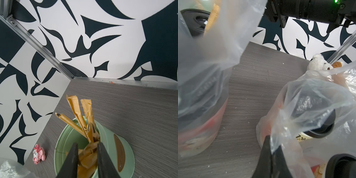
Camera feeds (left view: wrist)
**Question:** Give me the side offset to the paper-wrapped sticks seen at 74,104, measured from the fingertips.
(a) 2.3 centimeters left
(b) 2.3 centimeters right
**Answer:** a

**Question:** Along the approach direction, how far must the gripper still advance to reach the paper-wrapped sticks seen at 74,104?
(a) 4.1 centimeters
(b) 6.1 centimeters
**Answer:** b

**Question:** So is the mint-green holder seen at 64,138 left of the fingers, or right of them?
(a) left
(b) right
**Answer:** a

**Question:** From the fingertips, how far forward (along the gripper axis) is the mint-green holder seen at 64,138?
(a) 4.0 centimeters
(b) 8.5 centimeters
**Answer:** b

